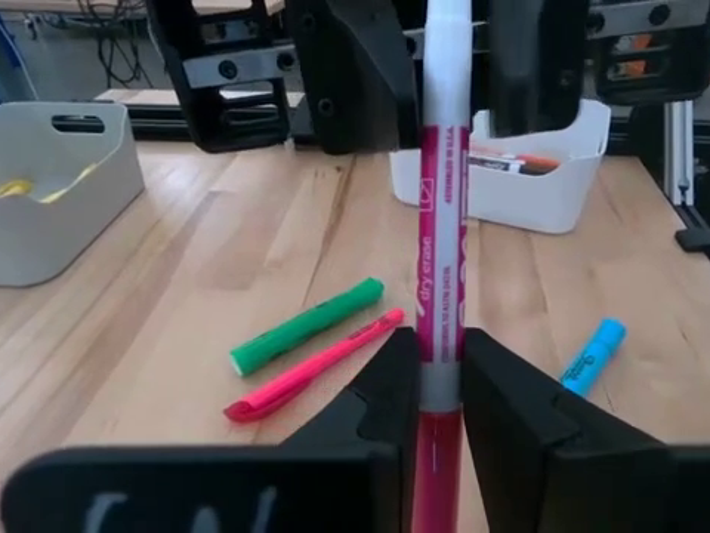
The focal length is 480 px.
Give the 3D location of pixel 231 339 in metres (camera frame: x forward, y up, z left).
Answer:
(0.345, -0.052, 0.086)

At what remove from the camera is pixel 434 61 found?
10.2cm

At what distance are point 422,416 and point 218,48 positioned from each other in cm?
14.2

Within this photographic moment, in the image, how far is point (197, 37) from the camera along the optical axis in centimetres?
16.9

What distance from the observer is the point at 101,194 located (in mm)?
456

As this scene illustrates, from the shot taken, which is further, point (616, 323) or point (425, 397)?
point (616, 323)

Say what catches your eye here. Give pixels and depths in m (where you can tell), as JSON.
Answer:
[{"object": "green marker", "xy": [305, 326], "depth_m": 0.333}, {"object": "pale band", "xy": [441, 376]}]

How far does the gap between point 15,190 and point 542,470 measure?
0.592 m

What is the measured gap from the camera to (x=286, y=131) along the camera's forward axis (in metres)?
0.189

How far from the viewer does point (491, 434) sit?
7.7 centimetres

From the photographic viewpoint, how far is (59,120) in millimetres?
520

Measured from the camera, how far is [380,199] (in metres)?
0.485

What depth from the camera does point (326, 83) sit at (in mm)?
149

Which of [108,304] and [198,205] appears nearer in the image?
[108,304]

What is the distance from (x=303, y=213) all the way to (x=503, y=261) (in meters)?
0.195

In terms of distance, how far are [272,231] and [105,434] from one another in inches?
8.54

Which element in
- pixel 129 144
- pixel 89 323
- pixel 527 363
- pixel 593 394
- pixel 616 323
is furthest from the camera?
pixel 129 144

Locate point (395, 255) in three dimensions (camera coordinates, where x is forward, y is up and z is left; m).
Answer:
(0.411, 0.009, -0.036)
